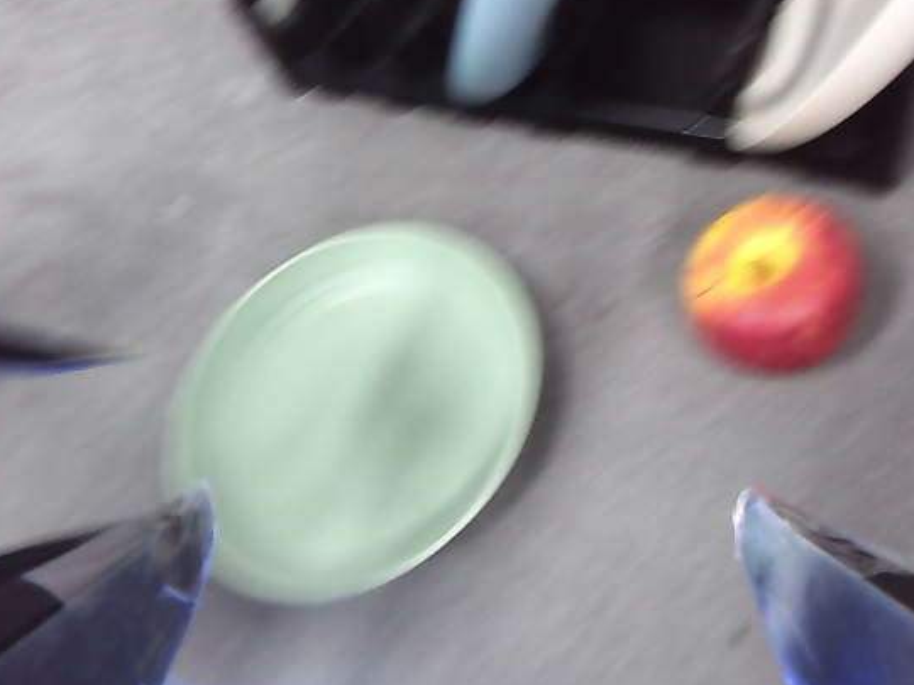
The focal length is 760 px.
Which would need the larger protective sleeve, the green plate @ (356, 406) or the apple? the green plate
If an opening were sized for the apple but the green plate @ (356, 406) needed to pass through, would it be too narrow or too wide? too narrow
